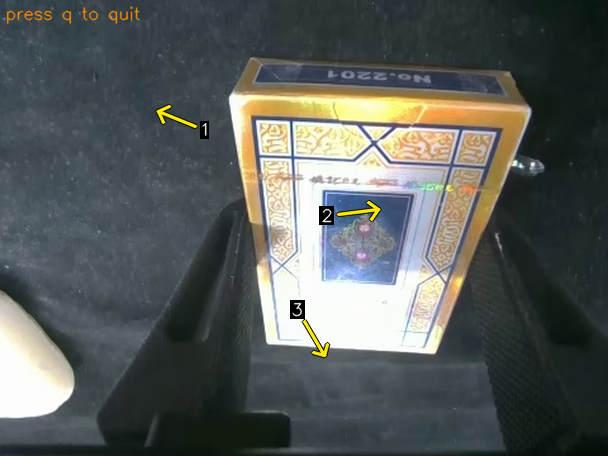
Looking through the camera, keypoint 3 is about 7.3 inches away.
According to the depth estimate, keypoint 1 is 4.2 inches from the camera.
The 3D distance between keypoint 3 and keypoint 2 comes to 3.8 inches.
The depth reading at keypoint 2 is 4.4 inches.
